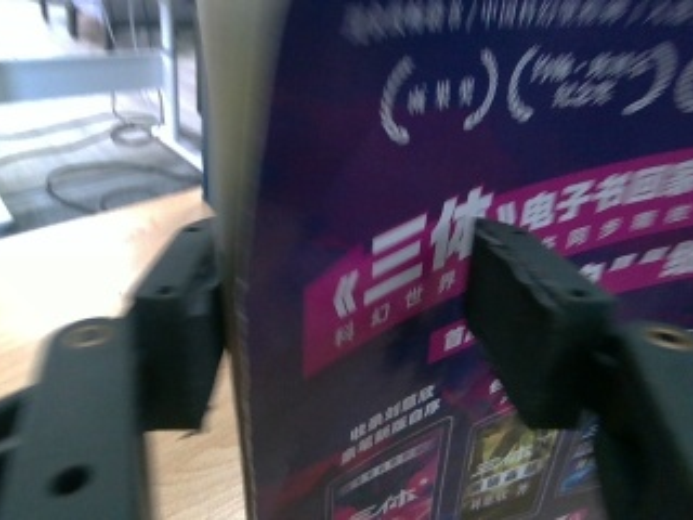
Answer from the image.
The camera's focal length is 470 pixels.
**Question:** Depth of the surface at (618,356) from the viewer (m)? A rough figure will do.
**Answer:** 0.07 m.

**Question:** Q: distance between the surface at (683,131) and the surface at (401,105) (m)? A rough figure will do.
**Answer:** 0.08 m.

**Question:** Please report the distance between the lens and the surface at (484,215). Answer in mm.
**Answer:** 106 mm.

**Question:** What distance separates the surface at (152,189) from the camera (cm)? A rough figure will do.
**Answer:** 166 cm.

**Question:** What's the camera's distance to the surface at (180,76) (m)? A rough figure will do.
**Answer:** 2.13 m.

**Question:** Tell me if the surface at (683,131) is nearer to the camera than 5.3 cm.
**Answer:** No.

